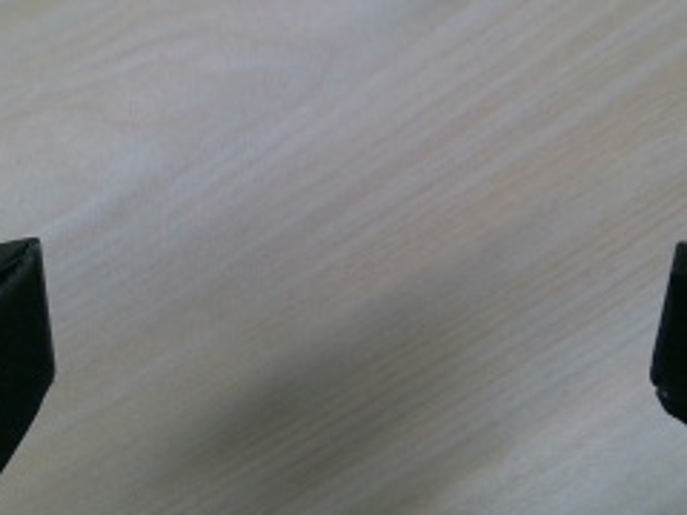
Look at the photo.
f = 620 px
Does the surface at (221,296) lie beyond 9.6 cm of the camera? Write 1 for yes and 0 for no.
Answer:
1
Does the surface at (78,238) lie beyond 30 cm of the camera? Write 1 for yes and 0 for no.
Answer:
0
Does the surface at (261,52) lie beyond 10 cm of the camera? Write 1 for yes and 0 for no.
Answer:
1
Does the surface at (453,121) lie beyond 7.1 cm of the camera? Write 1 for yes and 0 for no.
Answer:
1
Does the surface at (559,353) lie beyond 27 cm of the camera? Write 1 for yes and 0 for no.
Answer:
0
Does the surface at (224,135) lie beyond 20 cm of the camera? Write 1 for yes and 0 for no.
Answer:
0
